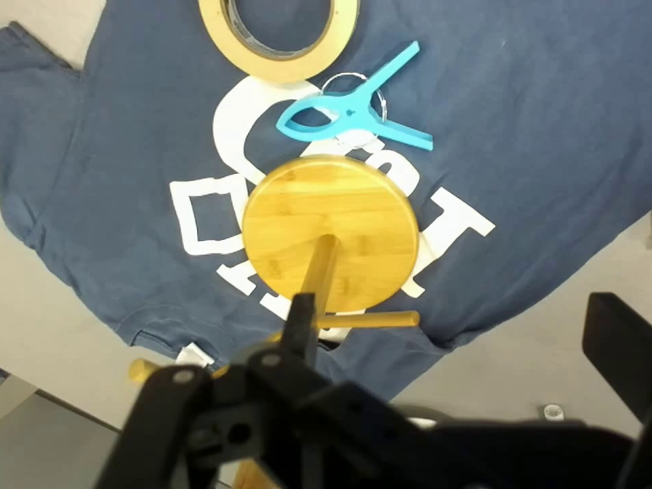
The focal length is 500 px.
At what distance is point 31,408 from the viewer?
1701 mm

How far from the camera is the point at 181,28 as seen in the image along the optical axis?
0.392m

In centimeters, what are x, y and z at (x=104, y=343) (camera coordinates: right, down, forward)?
(-25.3, 11.4, 58.4)

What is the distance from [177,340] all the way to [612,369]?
48.5 cm

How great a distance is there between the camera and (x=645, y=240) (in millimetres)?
411

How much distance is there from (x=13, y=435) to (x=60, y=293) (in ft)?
4.513

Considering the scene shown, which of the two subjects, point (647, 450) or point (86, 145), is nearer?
point (647, 450)

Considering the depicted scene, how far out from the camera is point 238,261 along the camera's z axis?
490 millimetres

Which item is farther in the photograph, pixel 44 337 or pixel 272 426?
pixel 44 337

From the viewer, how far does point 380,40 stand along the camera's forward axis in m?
0.367

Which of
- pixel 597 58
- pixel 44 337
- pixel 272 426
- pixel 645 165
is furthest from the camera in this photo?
pixel 44 337

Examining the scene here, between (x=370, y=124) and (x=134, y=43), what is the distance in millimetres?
199

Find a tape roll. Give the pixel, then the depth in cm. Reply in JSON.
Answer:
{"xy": [286, 70], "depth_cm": 37.1}

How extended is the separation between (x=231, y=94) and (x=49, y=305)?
13.23 inches

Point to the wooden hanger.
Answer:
(358,203)

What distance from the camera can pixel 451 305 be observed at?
47.1cm

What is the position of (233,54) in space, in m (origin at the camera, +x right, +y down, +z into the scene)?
(-0.067, -0.140, 0.370)

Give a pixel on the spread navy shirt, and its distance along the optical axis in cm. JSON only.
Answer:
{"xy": [119, 129], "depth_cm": 44.3}

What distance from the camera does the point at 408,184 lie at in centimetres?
41.8

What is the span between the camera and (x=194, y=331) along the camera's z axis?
1.777 ft
